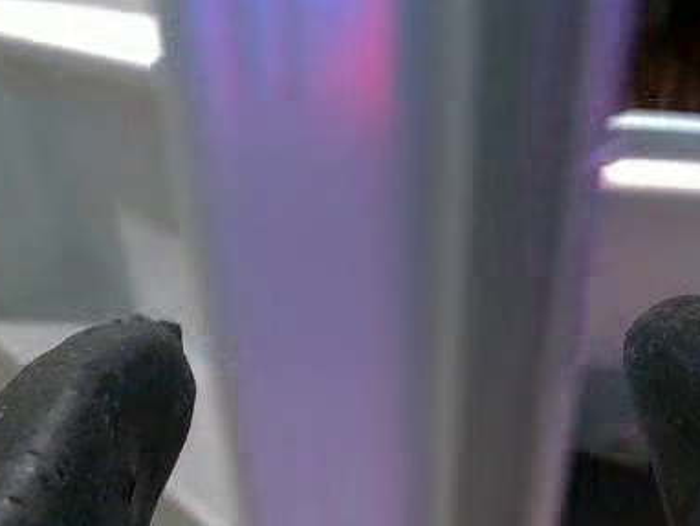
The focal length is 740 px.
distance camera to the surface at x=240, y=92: 6 in.
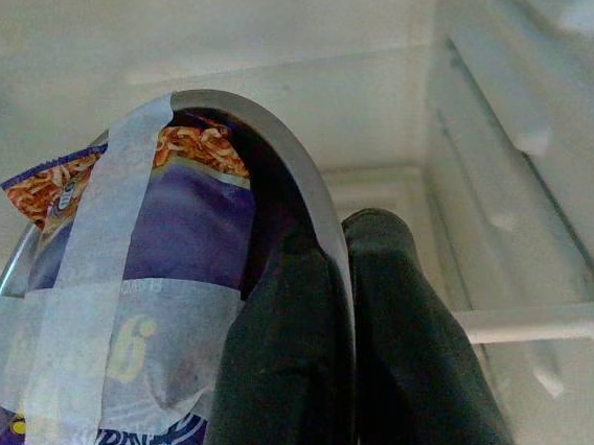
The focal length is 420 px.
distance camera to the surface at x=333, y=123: 14 in.
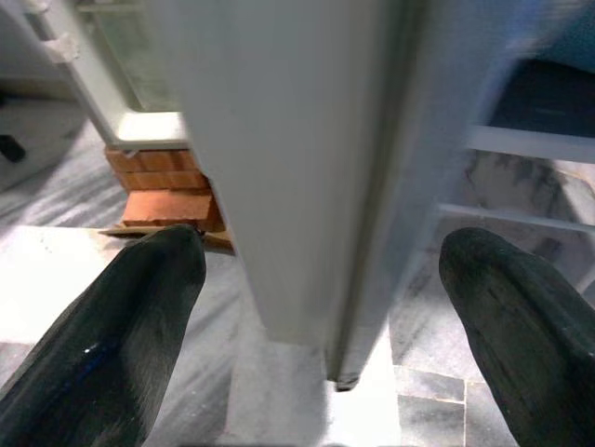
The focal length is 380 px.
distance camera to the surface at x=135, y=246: 3 in.
